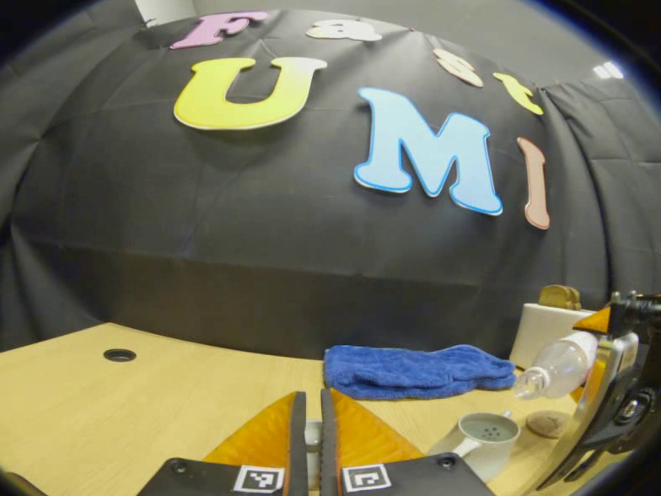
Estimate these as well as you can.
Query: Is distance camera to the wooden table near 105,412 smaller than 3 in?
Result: No.
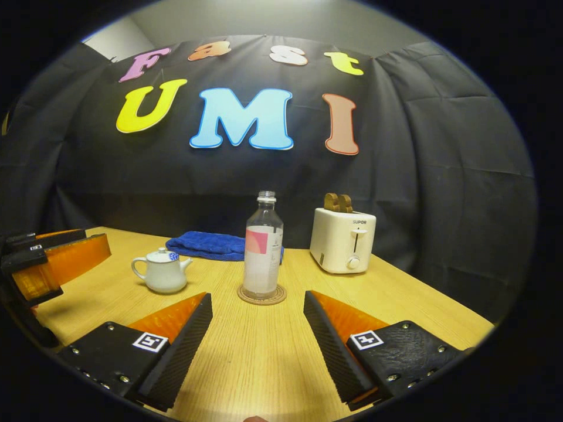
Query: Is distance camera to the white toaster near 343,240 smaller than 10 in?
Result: No.
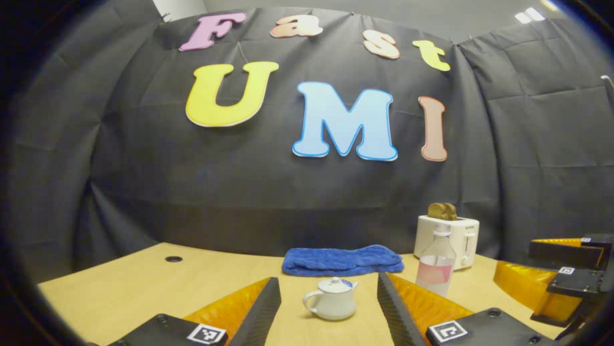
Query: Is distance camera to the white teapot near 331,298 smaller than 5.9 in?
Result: No.
